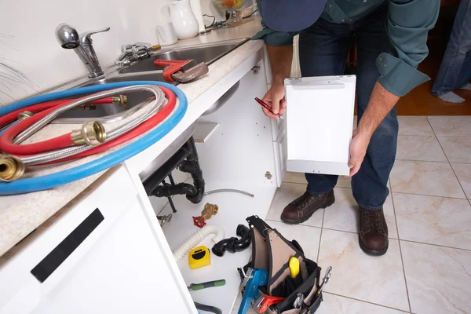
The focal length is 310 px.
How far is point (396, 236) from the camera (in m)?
1.161
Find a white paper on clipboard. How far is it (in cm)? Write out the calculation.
Position in the image: (319, 123)
Endpoints: (316, 173), (323, 76)
Size in pixels = sqrt((323 - 316)^2 + (173 - 76)^2) = 97 px
Actual size ≈ 30.2 cm
Depth = focal length * actual size / size in pixels = 310 * 30.2 / 97 = 96.5 cm
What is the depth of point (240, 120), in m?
1.330
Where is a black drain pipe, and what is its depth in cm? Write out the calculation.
Position in the image: (183, 167)
Endpoints: (153, 195), (198, 158)
Size in pixels = sqrt((198 - 153)^2 + (195 - 158)^2) = 58 px
Actual size ≈ 21.3 cm
Depth = focal length * actual size / size in pixels = 310 * 21.3 / 58 = 113.8 cm
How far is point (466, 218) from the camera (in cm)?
117.7
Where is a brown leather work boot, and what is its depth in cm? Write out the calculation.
Position in the image: (306, 206)
Endpoints: (281, 218), (333, 194)
Size in pixels = sqrt((333 - 281)^2 + (218 - 194)^2) = 57 px
Actual size ≈ 23.9 cm
Depth = focal length * actual size / size in pixels = 310 * 23.9 / 57 = 130.0 cm
